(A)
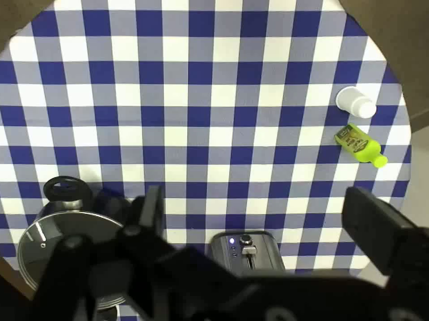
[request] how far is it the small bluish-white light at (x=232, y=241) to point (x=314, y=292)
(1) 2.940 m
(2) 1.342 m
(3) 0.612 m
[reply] (3)
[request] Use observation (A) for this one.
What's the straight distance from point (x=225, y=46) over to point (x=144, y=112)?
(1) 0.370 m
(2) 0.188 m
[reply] (2)
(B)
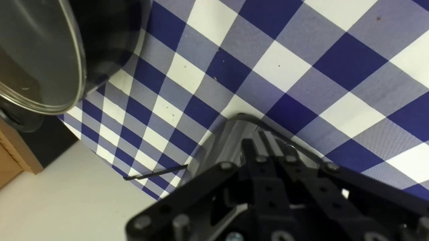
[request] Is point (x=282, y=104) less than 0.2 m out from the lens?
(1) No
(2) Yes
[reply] (1)
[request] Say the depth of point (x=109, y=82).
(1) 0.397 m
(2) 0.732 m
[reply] (1)
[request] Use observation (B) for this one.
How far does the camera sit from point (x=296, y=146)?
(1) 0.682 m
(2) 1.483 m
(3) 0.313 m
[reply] (3)
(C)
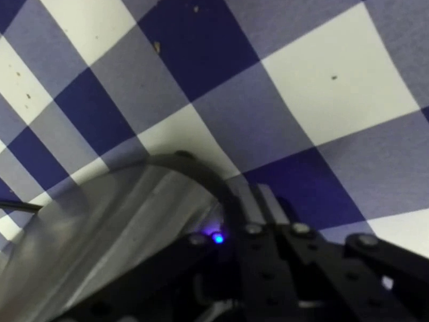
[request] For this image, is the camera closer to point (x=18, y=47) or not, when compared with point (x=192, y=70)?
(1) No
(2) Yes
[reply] (1)
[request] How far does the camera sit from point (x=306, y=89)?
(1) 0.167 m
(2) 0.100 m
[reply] (1)
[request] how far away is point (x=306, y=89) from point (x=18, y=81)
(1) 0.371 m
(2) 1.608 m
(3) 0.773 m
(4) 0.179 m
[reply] (4)
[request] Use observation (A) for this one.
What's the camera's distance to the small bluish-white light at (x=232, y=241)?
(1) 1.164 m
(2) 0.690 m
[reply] (2)
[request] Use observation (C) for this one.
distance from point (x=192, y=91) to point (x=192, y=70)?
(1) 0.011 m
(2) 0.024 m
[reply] (1)
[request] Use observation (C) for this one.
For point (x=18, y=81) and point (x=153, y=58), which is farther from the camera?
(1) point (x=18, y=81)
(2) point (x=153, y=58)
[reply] (1)
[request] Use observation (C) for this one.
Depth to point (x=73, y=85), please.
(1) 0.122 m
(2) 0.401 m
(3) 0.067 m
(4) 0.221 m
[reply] (4)
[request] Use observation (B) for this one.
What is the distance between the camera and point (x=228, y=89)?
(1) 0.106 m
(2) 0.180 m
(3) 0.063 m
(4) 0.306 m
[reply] (4)
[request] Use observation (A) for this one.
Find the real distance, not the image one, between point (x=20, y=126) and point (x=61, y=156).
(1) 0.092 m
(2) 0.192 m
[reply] (1)
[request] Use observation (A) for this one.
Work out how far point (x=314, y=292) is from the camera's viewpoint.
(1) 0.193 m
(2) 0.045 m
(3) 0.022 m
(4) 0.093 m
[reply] (4)
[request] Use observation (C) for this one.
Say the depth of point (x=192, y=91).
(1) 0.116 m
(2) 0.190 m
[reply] (2)
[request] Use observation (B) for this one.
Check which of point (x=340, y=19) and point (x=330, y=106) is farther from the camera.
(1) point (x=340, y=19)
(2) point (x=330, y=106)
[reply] (2)
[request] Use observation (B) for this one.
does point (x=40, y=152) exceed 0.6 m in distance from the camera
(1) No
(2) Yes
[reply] (2)
